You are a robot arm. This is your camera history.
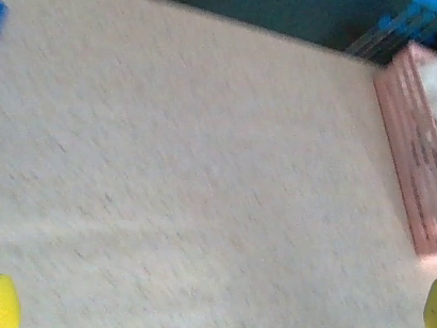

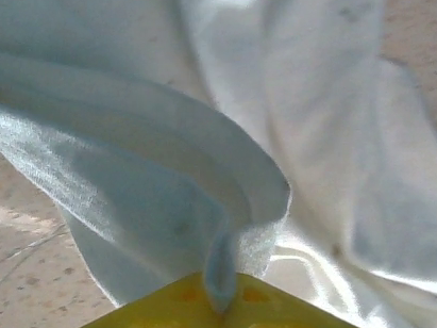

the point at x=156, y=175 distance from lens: 13.3 centimeters.
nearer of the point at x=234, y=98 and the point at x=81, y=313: The point at x=234, y=98.
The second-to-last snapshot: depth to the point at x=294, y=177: 51.7 centimeters.
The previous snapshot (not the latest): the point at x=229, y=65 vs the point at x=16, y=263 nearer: The point at x=16, y=263.
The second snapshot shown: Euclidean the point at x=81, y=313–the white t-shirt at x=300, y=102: 13.2 centimeters.
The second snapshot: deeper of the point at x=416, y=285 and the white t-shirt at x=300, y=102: The point at x=416, y=285.
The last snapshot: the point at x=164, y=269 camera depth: 13.3 centimeters.
